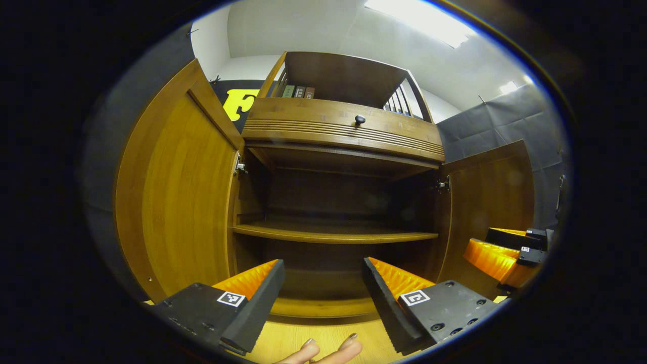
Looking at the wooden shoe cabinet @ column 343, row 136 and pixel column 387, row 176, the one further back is pixel column 387, row 176.
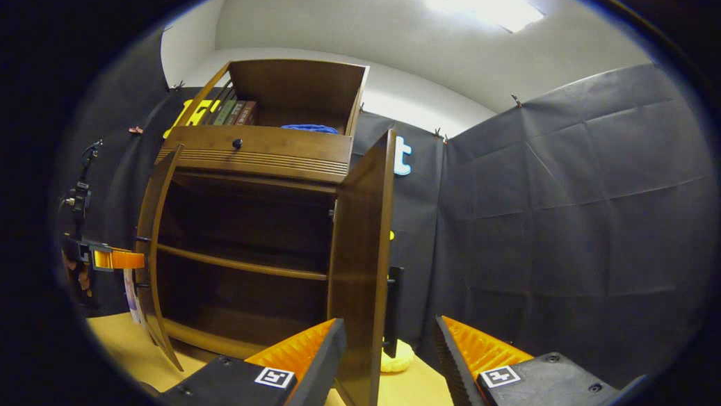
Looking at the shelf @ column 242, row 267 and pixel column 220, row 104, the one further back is pixel column 220, row 104.
